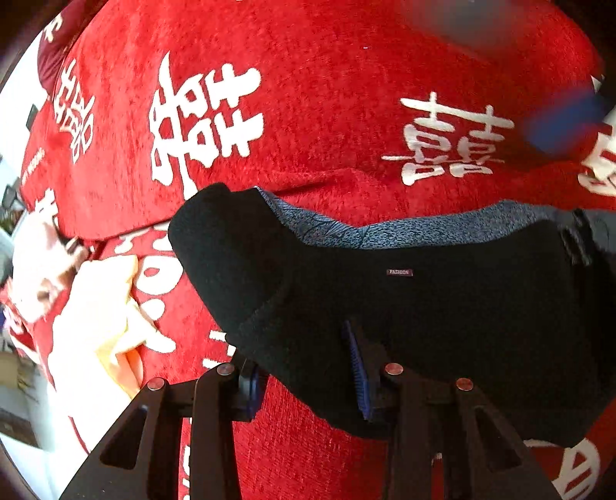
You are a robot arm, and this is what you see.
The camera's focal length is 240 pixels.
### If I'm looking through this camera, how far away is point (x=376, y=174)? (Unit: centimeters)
27.9 centimeters

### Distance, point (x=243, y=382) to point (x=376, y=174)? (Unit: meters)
0.278 meters

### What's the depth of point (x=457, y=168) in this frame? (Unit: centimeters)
26.0 centimeters

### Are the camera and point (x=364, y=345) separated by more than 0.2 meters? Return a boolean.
false

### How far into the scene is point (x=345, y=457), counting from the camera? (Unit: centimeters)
11.8 centimeters

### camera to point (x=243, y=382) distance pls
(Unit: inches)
3.0 inches

